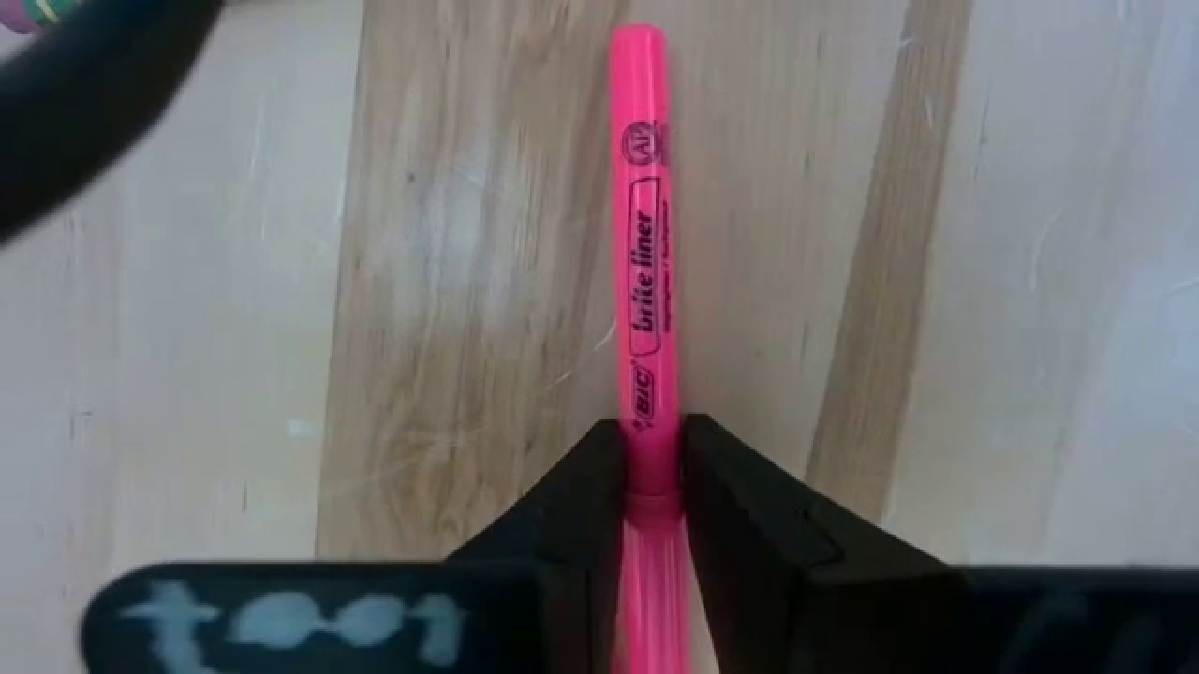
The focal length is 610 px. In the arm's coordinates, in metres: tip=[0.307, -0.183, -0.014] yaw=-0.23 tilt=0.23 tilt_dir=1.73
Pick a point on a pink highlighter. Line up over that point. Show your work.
Pink highlighter: at (651, 412)
Going straight down, the gripper lands at: (660, 449)
Gap right in the image ≈ -0.001 m
Gap up in the image ≈ 0.010 m
Image right, in the arm's axes = (cos(yaw), sin(yaw)) = (cos(-0.23), sin(-0.23)) = (0.974, -0.228)
Image up, in the arm's axes = (-sin(yaw), cos(yaw)) = (0.228, 0.974)
Move = gap right · image right + gap up · image up = -0.001 · (0.974, -0.228) + 0.010 · (0.228, 0.974) = (0.001, 0.010) m
Goal = tip + move = (0.307, -0.183) + (0.001, 0.010) = (0.308, -0.173) m
Length of the move = √(0.001² + 0.010²) = 0.010 m
Lined up already (within 0.02 m)? 0.010 < 0.02, so yes
